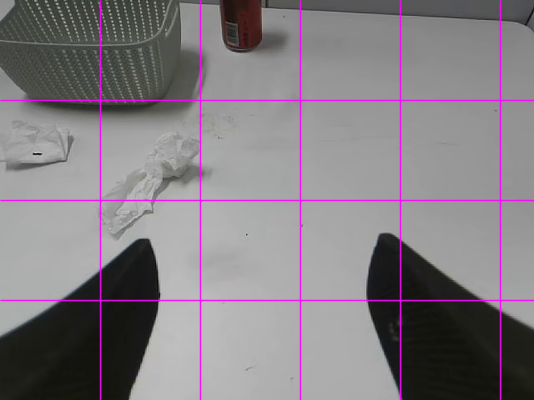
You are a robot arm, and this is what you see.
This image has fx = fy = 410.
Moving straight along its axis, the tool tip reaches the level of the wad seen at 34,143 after 32.6 cm.
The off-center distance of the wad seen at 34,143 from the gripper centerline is 24.0 cm to the left.
